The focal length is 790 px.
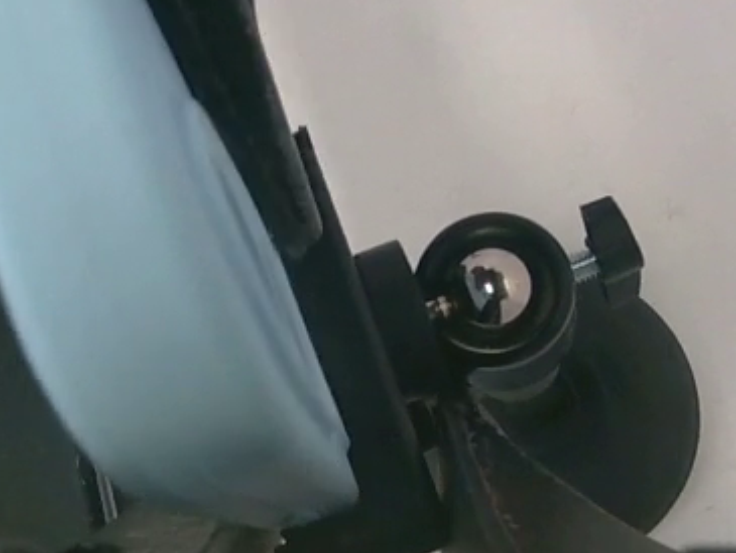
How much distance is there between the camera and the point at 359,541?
0.107 m

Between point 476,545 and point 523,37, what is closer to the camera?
point 476,545

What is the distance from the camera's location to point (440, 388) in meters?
0.130

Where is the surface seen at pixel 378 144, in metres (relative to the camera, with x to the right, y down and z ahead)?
(0.004, -0.057, 0.342)

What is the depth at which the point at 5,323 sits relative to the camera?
365 millimetres

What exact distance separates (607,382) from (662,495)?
0.041 metres

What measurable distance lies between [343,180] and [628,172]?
117 mm

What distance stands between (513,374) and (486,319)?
11 millimetres

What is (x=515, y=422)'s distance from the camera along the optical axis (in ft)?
0.881

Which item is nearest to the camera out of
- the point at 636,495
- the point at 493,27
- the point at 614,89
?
the point at 636,495

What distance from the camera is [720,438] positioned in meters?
0.271

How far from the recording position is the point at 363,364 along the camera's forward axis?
0.351ft

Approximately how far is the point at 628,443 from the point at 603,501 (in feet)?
0.070

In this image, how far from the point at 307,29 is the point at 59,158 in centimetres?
33.9

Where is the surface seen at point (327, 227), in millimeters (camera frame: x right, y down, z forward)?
(-6, -7, 110)

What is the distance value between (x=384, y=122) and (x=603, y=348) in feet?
0.453

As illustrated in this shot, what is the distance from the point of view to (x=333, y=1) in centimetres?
37.0

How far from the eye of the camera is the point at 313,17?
0.370 m

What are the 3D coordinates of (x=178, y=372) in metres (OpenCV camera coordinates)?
(-0.012, 0.006, 0.049)

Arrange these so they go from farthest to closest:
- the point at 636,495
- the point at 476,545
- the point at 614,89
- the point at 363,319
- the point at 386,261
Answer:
the point at 614,89 → the point at 636,495 → the point at 386,261 → the point at 363,319 → the point at 476,545

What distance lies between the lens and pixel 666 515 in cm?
26.9

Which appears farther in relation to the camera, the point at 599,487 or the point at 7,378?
the point at 7,378
